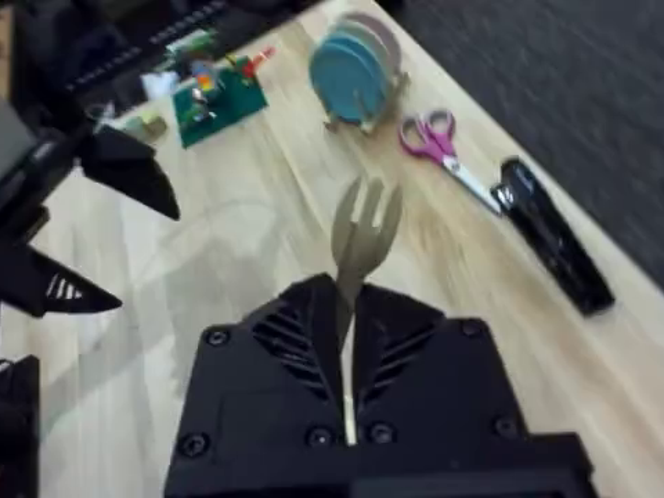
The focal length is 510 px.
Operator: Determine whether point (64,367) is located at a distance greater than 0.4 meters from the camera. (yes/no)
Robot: yes
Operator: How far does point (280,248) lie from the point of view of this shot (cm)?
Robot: 66.5 centimeters
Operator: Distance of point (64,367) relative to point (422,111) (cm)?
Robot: 59.5 centimeters
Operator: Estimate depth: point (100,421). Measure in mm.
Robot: 614 millimeters
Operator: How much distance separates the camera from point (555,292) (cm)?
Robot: 51.7 centimeters
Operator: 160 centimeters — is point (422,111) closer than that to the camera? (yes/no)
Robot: yes
